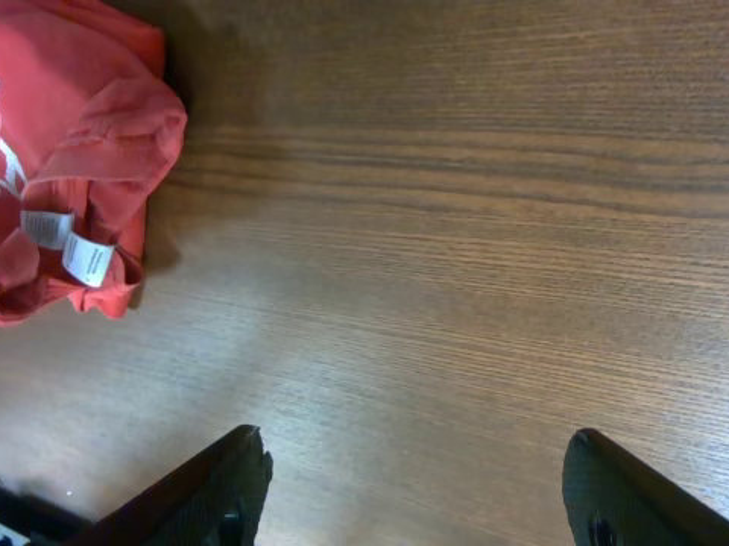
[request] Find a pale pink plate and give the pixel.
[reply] Can't see any pale pink plate
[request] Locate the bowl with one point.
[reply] No bowl in view
